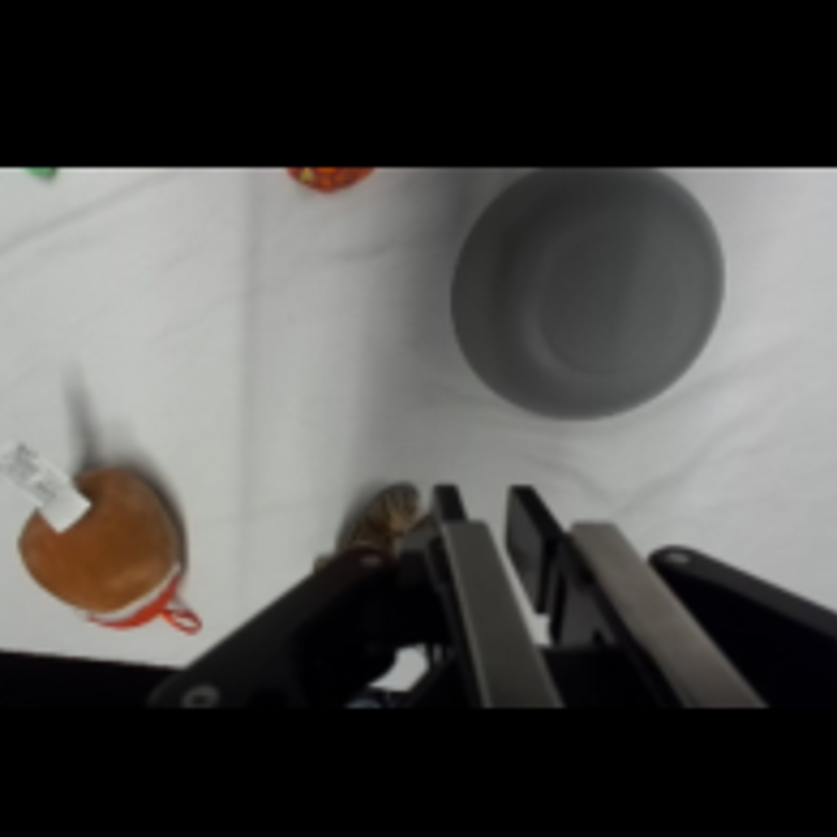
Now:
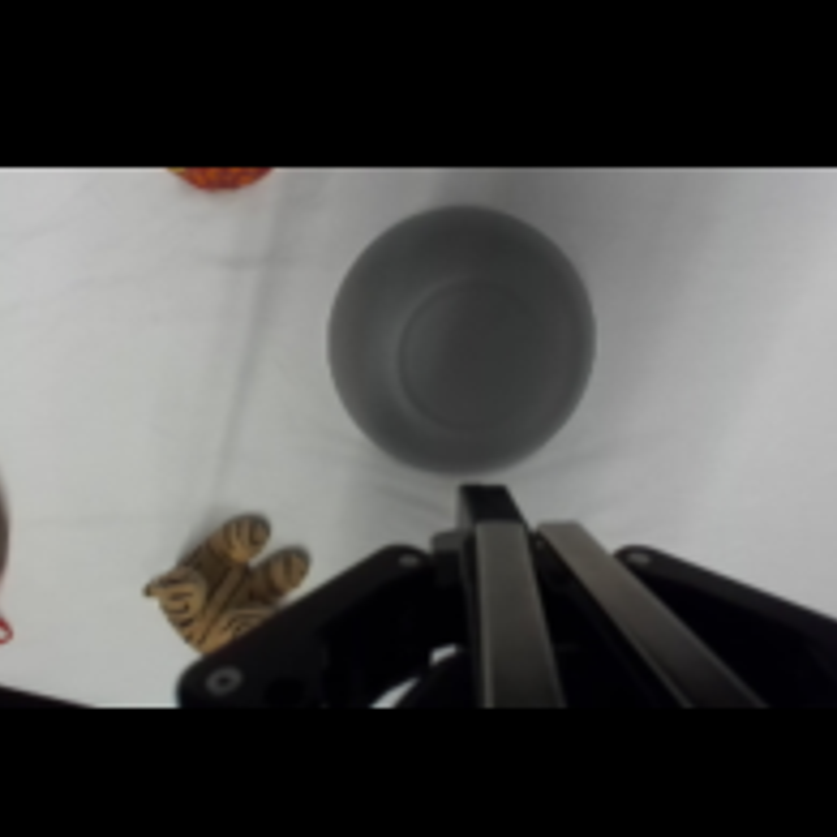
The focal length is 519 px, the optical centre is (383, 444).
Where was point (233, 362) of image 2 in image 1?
[366, 349]
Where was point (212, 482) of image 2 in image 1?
[359, 462]
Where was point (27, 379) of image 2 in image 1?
[185, 397]
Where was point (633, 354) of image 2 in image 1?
[753, 271]
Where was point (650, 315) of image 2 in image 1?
[767, 229]
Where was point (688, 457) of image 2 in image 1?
[819, 363]
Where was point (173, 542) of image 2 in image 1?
[332, 521]
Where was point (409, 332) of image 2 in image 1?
[545, 290]
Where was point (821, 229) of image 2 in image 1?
out of view
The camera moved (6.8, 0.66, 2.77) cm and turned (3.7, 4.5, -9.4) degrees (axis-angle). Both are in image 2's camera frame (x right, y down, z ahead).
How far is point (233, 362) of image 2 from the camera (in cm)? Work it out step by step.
Same point in image 1: (366, 349)
Lens distortion: small
Corrected for the turn = (366, 349) rotated by (-3.7, -4.5, 9.4) degrees = (339, 378)
Disparity in x = 339 − 233 = 106 px
Pixels from centre = 339 − 383 = -44 px
Depth = (focal length × move right − pixels from centre × move ahead) ÷ disparity = (519 × 6.8 − (-44) × 2.77) ÷ 106 = (3529.2 − (-121.88)) ÷ 106 = 3651.08 ÷ 106 = 34.4 cm
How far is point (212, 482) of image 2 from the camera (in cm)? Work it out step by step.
Same point in image 1: (359, 462)
Lens distortion: small
Corrected for the turn = (359, 462) rotated by (-3.7, -4.5, 9.4) degrees = (312, 488)
Disparity in x = 312 − 212 = 100 px
Pixels from centre = 312 − 383 = -71 px
Depth = (focal length × move right − pixels from centre × move ahead) ÷ disparity = (519 × 6.8 − (-71) × 2.77) ÷ 100 = (3529.2 − (-196.67)) ÷ 100 = 3725.87 ÷ 100 = 37.3 cm
